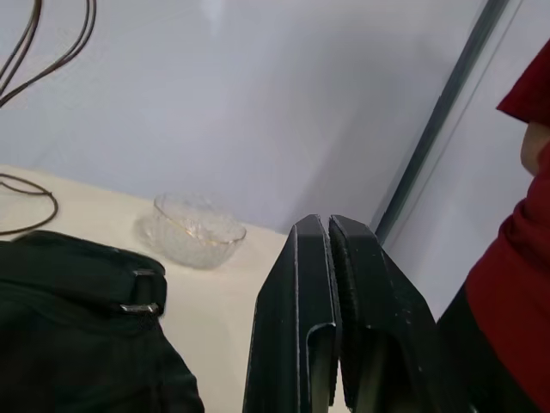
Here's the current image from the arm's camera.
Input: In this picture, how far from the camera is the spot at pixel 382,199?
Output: 93.9 centimeters, roughly.
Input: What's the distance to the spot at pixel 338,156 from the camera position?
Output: 87.9 centimeters, roughly.
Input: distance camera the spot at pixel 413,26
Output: Around 79.1 centimeters.
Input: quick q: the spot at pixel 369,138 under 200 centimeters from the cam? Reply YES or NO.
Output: YES.
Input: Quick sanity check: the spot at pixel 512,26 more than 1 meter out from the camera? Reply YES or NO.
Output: NO.
